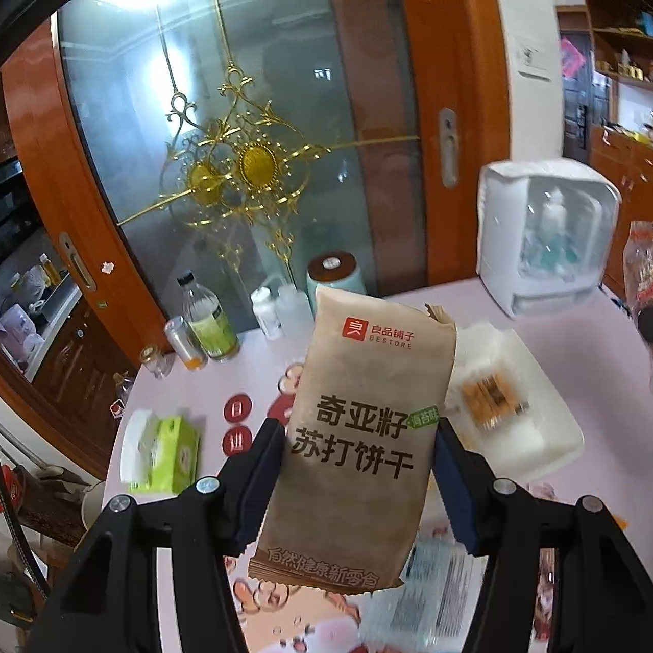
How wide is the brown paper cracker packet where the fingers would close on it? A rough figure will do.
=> ~5 centimeters.
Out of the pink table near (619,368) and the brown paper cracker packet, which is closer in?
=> The brown paper cracker packet.
